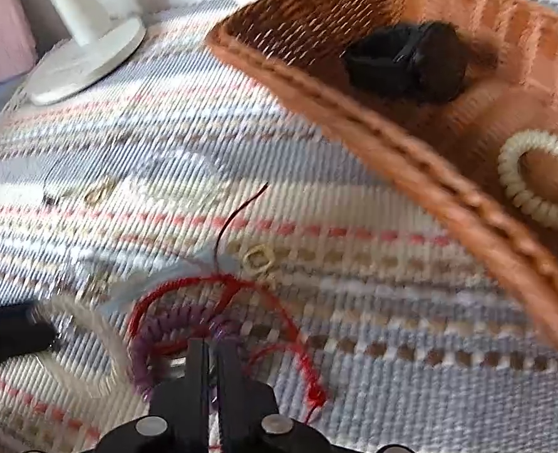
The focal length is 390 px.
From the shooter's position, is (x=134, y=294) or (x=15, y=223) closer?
(x=134, y=294)

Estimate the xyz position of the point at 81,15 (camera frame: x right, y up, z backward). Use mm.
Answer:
(-218, 255, -360)

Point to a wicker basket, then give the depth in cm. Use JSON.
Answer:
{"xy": [399, 160], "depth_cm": 12.5}

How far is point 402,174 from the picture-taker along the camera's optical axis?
124 millimetres

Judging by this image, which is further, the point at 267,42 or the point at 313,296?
the point at 267,42

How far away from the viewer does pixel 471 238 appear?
10.7 cm

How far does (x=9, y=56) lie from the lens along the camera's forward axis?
442mm

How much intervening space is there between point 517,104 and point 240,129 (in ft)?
0.606

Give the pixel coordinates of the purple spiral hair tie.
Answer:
(171, 333)

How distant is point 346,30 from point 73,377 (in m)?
0.289

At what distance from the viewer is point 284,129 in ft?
0.792

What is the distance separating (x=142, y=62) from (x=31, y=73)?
0.723ft

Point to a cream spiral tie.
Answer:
(547,188)

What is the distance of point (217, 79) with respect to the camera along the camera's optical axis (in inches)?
11.58

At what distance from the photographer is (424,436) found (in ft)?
0.416

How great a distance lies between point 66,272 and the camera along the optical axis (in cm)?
20.8

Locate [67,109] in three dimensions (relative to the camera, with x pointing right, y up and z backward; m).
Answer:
(-0.206, 0.122, -0.330)

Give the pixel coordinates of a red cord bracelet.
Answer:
(274,311)

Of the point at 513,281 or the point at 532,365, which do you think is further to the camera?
the point at 532,365

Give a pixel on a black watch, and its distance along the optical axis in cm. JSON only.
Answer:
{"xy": [406, 63], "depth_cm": 17.6}

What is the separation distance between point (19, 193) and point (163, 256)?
0.566ft

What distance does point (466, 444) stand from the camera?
0.395 feet
